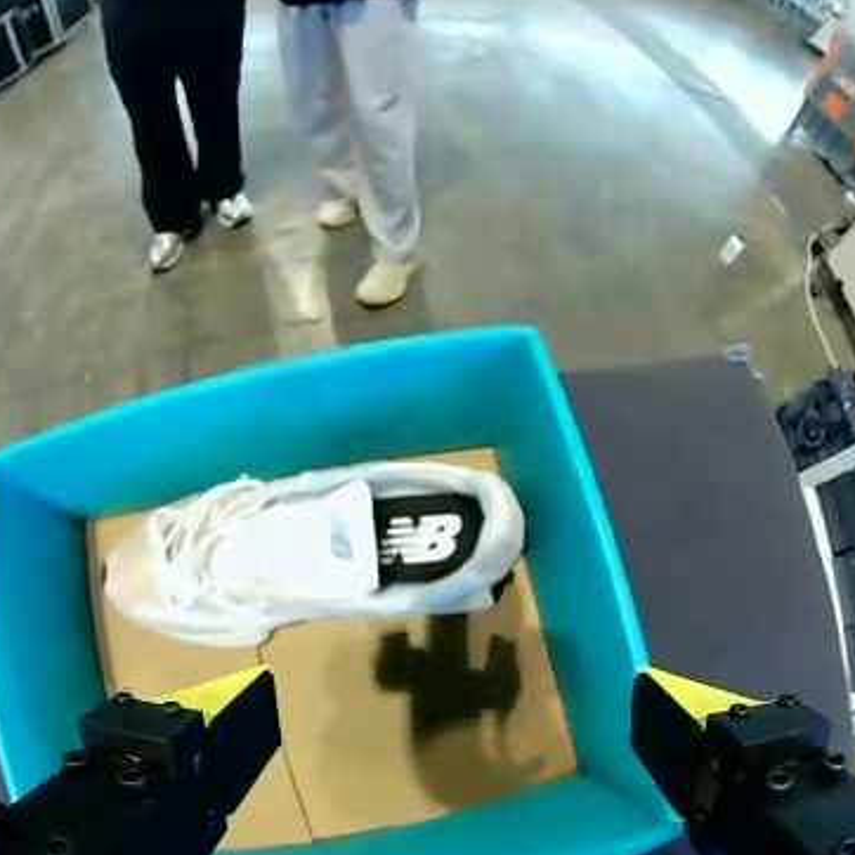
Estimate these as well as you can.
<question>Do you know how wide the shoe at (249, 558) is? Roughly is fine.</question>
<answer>approx. 3in</answer>
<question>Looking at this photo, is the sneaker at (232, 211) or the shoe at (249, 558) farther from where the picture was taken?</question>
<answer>the sneaker</answer>
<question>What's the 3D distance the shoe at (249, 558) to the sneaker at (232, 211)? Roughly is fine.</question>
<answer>approx. 62in</answer>
